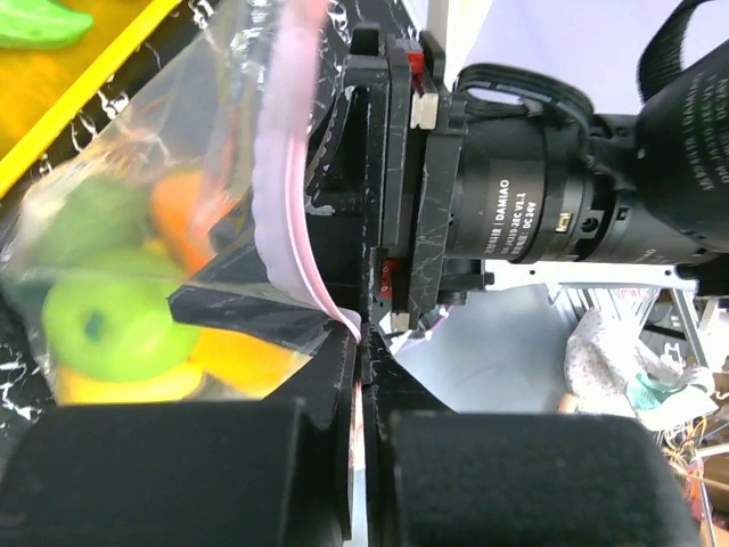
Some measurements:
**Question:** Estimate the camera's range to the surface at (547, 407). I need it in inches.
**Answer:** about 29.1 inches

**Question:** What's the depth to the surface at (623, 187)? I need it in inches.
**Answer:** about 6.0 inches

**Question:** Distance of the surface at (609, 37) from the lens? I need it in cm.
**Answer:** about 54.5 centimeters

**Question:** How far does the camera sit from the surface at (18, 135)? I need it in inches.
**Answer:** about 13.2 inches

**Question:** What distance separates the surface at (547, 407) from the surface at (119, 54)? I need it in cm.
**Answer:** about 74.5 centimeters

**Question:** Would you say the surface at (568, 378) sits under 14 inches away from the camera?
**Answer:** no

